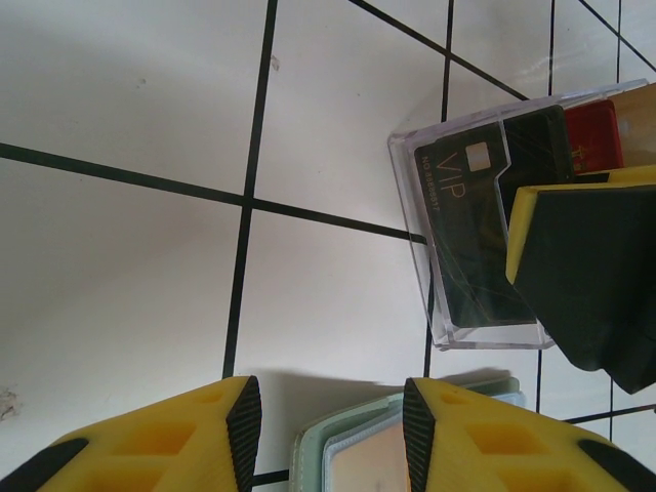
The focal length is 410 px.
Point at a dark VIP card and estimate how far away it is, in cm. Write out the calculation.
Position in the image: (458, 166)
Endpoints: (456, 135), (491, 325)
Apparent size = sqrt((491 - 456)^2 + (325 - 135)^2) = 193 px
Actual size: about 8.5 cm
Depth = focal length * actual size / apparent size = 410 * 8.5 / 193 = 18.1 cm
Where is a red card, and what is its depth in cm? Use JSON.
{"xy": [592, 132], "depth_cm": 17.8}
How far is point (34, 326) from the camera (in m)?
0.11
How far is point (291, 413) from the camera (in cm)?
15.5
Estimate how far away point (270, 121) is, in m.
0.15
